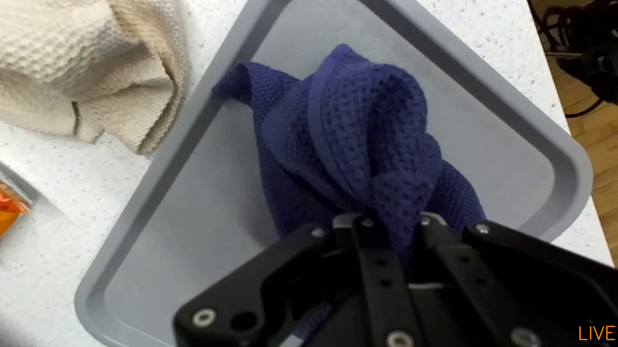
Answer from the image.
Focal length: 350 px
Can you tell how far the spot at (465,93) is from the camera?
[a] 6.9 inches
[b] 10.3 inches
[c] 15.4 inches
[b] 10.3 inches
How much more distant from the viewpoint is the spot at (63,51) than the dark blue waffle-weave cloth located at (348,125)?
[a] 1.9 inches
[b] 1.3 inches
[a] 1.9 inches
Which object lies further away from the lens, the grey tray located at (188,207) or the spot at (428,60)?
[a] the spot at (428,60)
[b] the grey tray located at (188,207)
[b] the grey tray located at (188,207)
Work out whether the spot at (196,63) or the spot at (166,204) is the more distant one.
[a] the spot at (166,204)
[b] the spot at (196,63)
[a] the spot at (166,204)
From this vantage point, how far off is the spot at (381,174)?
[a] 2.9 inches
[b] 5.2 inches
[b] 5.2 inches
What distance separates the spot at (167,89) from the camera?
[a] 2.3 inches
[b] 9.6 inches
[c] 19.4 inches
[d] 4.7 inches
[b] 9.6 inches
